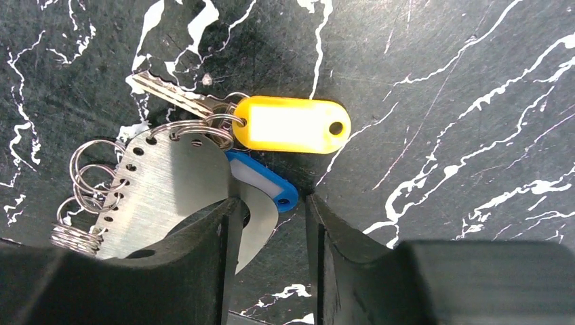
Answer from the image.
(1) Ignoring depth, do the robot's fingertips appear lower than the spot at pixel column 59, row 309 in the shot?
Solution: no
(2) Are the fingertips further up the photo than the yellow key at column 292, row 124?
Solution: no
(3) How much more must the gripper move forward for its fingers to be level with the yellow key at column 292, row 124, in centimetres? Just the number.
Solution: 0.6
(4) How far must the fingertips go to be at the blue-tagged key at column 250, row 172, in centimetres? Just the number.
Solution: 2.1
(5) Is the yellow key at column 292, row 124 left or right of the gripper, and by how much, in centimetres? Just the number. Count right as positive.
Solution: +1.0
